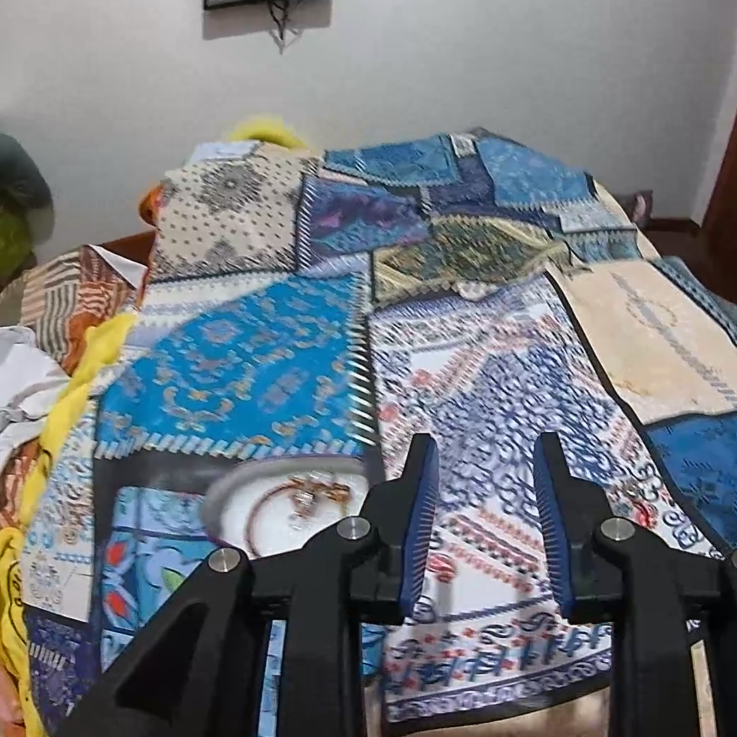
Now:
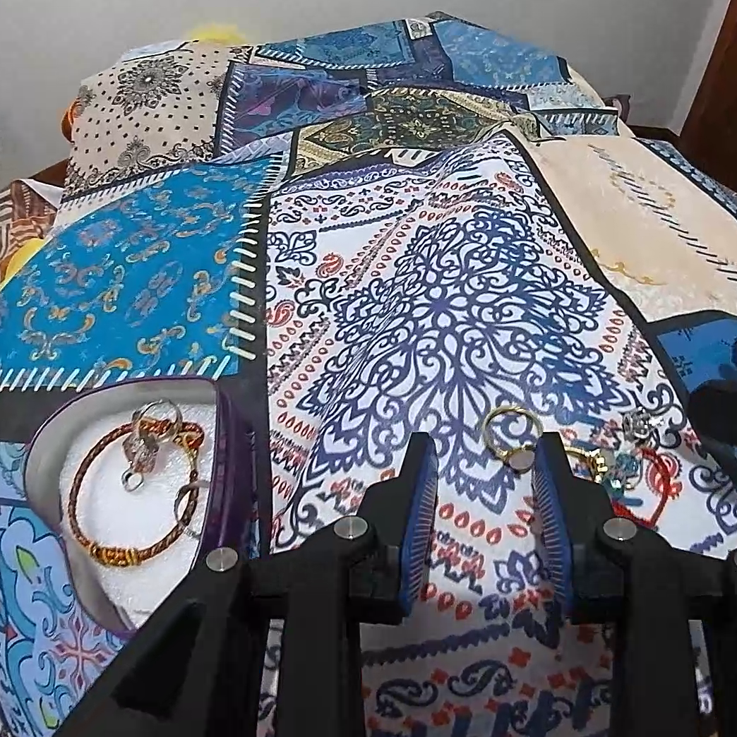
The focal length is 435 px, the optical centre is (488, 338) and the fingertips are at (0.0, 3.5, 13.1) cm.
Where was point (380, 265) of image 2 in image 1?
[461, 382]
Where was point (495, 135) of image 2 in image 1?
[538, 277]
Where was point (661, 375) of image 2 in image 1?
[647, 457]
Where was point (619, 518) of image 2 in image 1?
[617, 518]
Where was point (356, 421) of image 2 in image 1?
[461, 483]
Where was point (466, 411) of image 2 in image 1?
[528, 477]
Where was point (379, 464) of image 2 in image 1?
[477, 505]
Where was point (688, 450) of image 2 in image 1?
[663, 502]
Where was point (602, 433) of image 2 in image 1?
[608, 492]
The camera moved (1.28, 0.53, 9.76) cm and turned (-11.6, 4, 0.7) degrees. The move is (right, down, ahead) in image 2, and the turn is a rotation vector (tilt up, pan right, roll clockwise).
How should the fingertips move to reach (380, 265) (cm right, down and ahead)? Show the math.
Match in image 1: (461, 382)
Lens distortion: too large to triangulate
Estimated depth ≈ 20.7 cm
Right of the camera ≈ -5.3 cm
Down from the camera ≈ -3.6 cm
From the fingertips = (right, down, depth) − fingertips = (-5.3, -3.6, 20.7) − (0.0, 3.5, 13.1) = (-5.3, -7.1, 7.6) cm
Between the fingers? no
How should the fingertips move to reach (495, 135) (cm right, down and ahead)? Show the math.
Match in image 1: (538, 277)
Lens distortion: too large to triangulate
Estimated depth ≈ 27.2 cm
Right of the camera ≈ 0.5 cm
Down from the camera ≈ -13.7 cm
From the fingertips = (right, down, depth) − fingertips = (0.5, -13.7, 27.2) − (0.0, 3.5, 13.1) = (0.5, -17.2, 14.1) cm
Between the fingers? no
